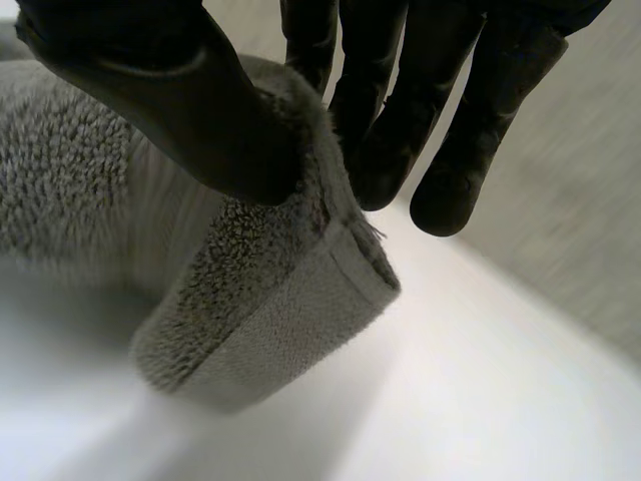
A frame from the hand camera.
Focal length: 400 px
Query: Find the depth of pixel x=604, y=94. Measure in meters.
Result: Around 0.525m.
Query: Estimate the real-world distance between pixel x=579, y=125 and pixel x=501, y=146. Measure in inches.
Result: Around 4.0in.
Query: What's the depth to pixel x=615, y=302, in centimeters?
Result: Around 57.4cm.
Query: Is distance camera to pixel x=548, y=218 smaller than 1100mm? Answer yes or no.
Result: Yes.
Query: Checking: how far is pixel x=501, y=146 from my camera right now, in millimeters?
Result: Around 597mm.
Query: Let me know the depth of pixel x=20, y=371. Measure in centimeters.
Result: Around 26.7cm.
